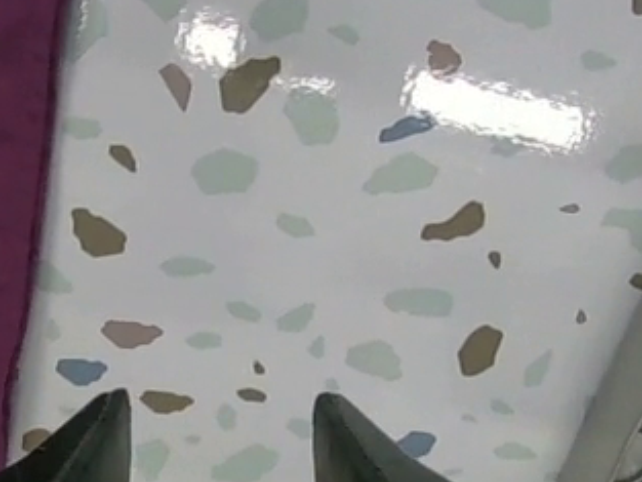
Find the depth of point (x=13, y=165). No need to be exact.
23 centimeters
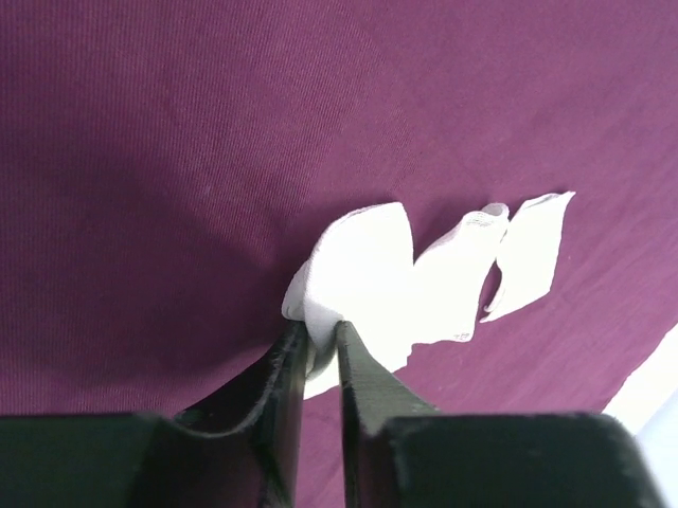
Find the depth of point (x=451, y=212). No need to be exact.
16 centimeters
